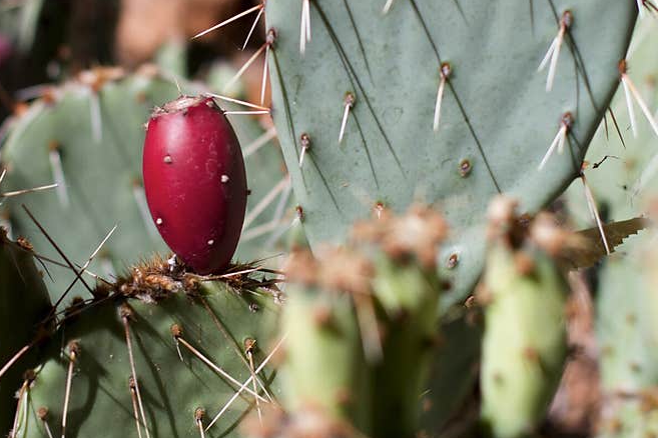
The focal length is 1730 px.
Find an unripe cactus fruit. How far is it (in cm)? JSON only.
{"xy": [521, 324], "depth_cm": 42.8}
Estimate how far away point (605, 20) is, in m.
0.57
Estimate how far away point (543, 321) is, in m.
0.43
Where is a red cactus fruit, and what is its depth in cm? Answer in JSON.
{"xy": [195, 182], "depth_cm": 53.7}
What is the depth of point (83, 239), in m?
0.74
